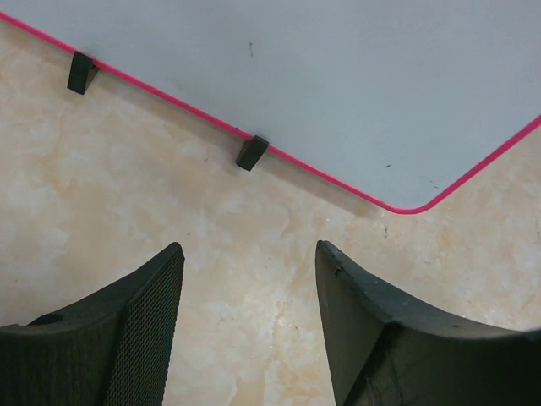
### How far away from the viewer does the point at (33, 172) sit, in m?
0.278 m.

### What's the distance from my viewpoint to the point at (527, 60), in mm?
About 210 mm.

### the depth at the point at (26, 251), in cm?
Depth: 27.2 cm.

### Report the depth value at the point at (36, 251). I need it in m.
Approximately 0.274 m.

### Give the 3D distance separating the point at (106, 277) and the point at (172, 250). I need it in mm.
About 187 mm.

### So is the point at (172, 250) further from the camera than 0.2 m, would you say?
No.

